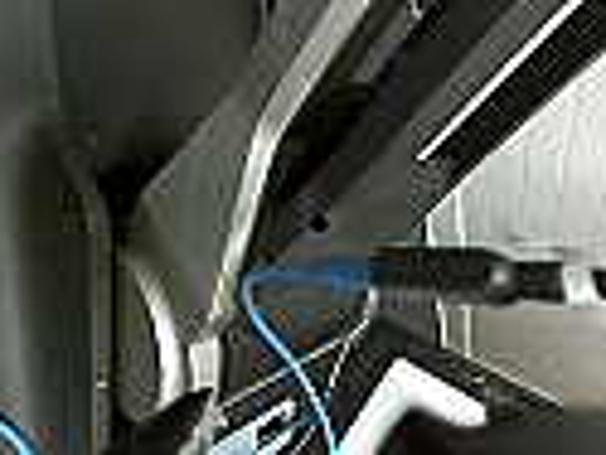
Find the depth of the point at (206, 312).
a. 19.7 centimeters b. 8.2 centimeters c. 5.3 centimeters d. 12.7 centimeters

a.

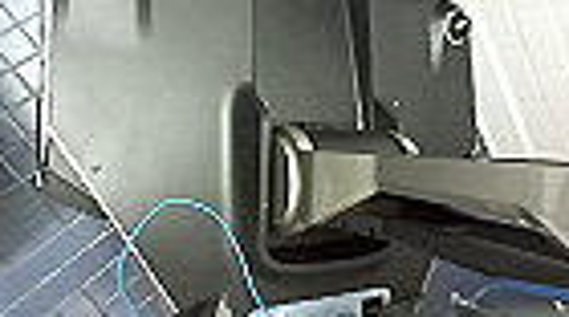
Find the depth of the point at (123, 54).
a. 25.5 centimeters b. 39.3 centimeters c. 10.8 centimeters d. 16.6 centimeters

b.

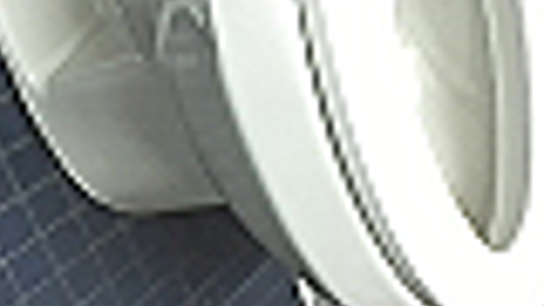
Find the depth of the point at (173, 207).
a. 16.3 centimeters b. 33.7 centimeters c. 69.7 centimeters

c.

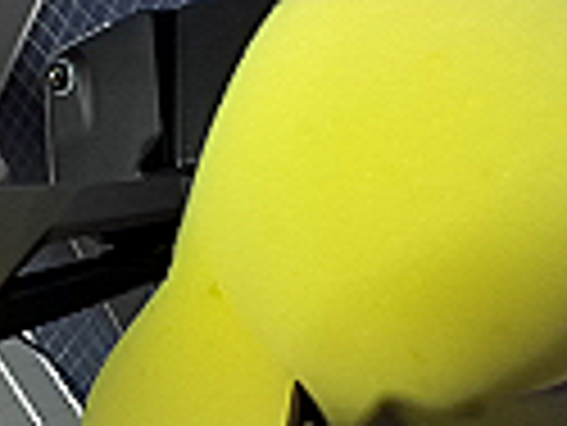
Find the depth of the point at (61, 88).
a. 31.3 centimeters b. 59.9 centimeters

b.

